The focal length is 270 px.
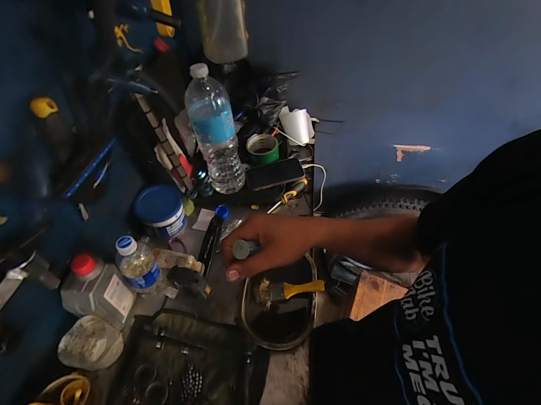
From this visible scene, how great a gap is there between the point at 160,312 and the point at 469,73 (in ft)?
3.549

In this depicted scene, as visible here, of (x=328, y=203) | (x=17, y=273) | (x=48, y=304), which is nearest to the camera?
(x=17, y=273)

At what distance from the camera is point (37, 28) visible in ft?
0.944

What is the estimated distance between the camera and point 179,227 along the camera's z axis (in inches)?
25.59

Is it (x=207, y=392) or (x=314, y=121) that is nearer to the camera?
(x=207, y=392)

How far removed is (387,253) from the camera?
40.3 centimetres

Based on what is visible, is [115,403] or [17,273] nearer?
[17,273]

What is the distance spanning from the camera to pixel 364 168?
114.9 cm

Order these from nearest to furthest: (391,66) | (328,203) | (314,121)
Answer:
1. (391,66)
2. (314,121)
3. (328,203)

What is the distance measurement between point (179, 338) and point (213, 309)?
0.270ft

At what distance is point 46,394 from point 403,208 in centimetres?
108.3

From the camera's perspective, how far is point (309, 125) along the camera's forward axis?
956mm

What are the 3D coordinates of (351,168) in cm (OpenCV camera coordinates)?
(34.8, -14.8, 115.6)

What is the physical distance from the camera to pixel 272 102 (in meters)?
0.776

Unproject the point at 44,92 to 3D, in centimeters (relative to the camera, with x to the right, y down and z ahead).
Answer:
(-28.6, -14.0, 34.0)

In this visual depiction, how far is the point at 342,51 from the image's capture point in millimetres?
659

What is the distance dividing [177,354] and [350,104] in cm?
84.5

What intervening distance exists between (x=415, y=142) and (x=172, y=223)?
91.0cm

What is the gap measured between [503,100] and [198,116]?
0.982 meters

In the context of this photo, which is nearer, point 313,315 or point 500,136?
point 313,315

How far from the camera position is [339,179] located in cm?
120.6

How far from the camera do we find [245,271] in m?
0.324

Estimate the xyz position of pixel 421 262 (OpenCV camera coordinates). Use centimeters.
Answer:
(23.7, 9.5, 42.1)
